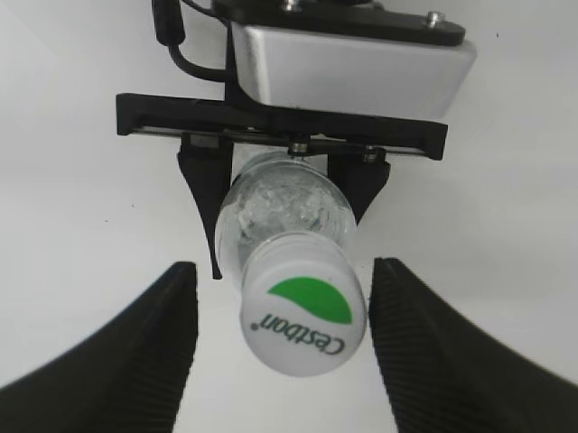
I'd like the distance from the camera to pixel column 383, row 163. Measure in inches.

roughly 8.1 in

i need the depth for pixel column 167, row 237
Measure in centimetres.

roughly 28.3 cm

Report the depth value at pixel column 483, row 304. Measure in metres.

roughly 0.288 m

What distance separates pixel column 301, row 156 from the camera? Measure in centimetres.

roughly 18.8 cm

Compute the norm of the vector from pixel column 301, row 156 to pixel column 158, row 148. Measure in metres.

roughly 0.127 m

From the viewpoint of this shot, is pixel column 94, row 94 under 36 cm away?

yes

